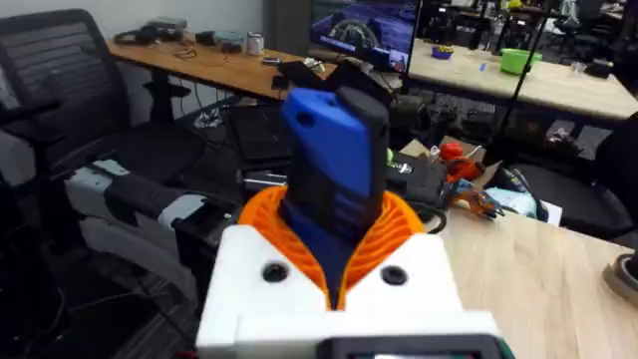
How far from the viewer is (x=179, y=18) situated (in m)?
2.438

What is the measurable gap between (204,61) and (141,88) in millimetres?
720

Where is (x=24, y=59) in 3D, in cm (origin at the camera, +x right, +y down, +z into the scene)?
(-116.7, -44.9, 142.1)

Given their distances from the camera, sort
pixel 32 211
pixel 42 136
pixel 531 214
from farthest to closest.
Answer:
pixel 32 211
pixel 42 136
pixel 531 214

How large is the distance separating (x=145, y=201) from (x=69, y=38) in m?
1.574

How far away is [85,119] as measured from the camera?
5.409ft

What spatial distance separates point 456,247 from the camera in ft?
2.358

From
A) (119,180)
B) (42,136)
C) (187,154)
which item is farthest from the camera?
(187,154)

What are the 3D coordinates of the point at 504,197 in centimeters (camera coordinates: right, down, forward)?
(46.4, 6.1, 93.2)

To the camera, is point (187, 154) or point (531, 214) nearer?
point (531, 214)

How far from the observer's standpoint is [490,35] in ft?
15.746

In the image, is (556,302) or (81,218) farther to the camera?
(556,302)

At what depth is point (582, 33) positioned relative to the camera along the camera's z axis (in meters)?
5.301

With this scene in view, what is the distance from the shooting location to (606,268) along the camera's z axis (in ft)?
2.313

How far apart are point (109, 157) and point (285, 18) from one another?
3075mm

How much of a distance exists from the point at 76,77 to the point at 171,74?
15.70 inches

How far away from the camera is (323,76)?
176.2cm

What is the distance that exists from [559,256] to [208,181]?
78.42 inches

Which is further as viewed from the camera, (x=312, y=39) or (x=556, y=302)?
(x=312, y=39)

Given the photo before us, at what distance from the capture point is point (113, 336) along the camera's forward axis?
1.384 meters

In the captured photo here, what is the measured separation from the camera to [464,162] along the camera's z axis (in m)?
1.159

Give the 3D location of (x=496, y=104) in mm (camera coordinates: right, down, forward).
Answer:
(968, -390, 2034)

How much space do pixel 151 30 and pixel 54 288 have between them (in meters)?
1.401
